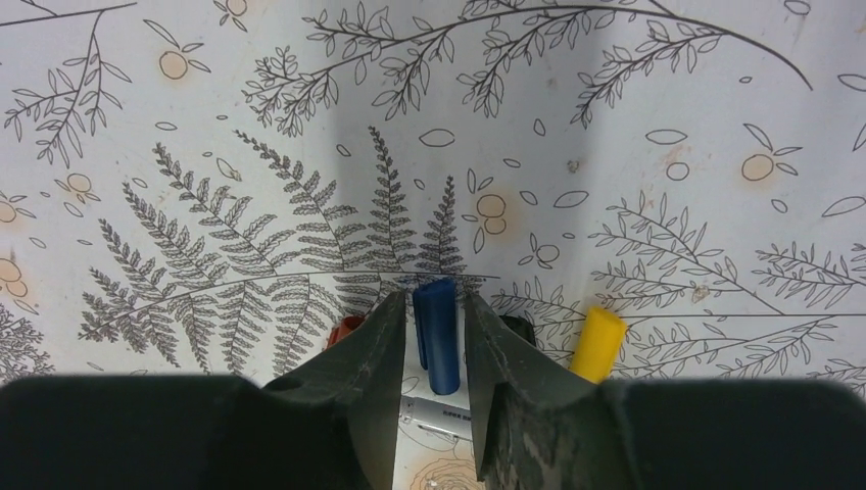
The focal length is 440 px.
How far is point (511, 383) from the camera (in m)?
0.07
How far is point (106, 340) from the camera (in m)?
0.17
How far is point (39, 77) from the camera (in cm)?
13.8
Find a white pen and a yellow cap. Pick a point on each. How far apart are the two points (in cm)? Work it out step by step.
White pen: at (443, 419), depth ≈ 16.0 cm
Yellow cap: at (603, 336), depth ≈ 14.3 cm
Difference in the image plane ≈ 6.1 cm
Depth difference = 16.0 - 14.3 = 1.7 cm
Total distance = √(difference in the image plane² + depth difference²) = √(6.1² + 1.7²) = 6.3 cm
